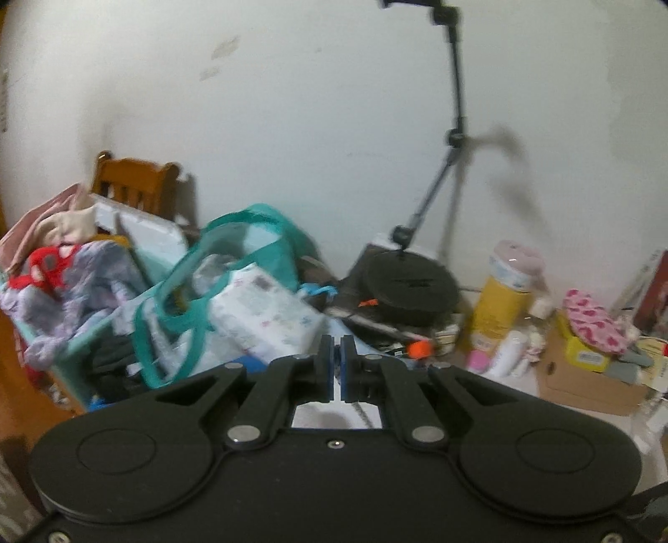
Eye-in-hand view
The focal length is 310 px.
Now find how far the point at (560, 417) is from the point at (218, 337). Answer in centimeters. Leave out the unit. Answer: 44.6
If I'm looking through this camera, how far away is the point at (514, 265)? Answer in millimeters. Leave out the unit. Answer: 437
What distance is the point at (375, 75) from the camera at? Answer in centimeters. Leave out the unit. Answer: 47.2
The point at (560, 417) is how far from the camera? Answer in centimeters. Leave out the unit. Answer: 5.6
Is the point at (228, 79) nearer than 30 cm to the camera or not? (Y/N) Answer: N.
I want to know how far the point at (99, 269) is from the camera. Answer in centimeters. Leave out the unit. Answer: 50.7
